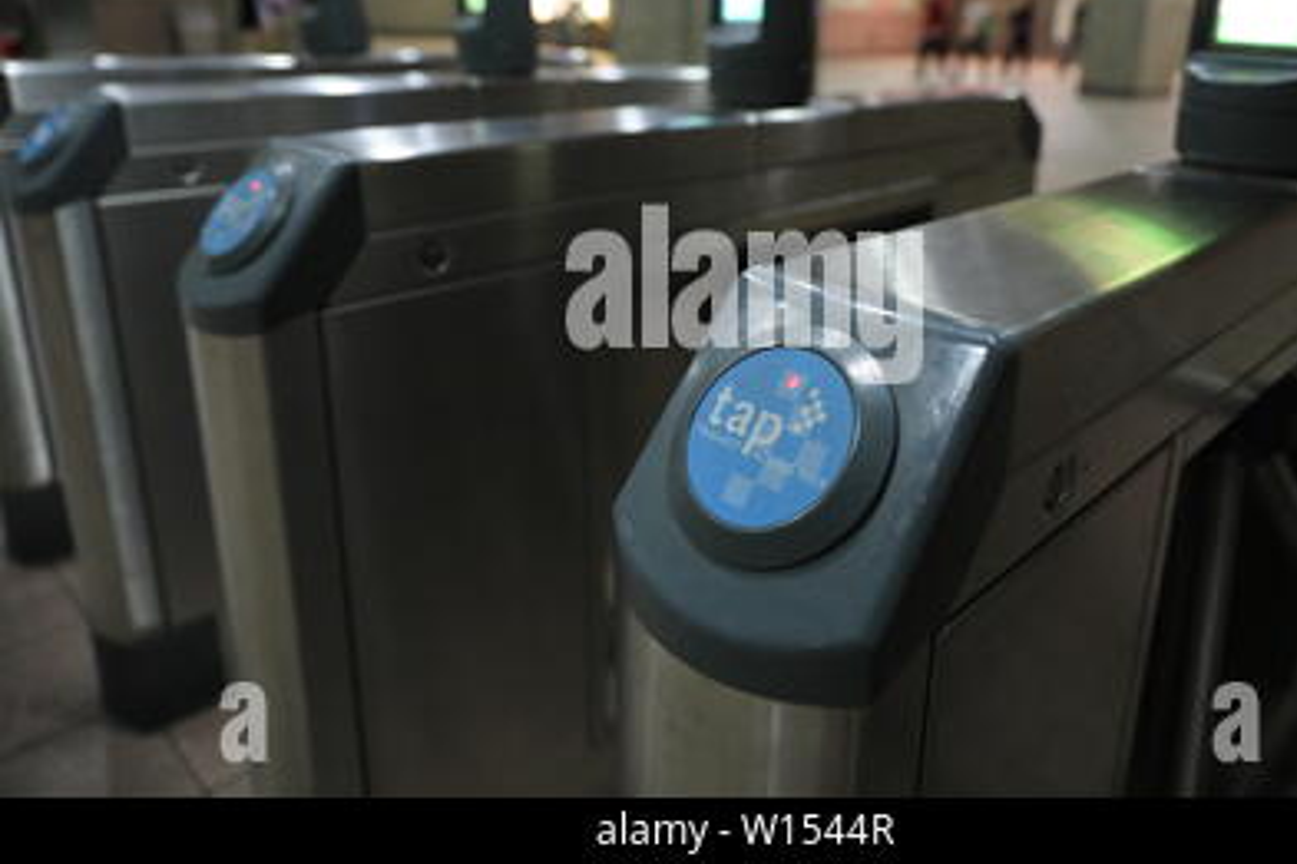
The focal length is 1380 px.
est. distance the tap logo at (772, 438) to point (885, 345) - 0.08 m
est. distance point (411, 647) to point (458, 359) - 0.28 m
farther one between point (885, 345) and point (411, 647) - Point (411, 647)
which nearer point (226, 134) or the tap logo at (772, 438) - The tap logo at (772, 438)
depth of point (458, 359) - 1.24 m
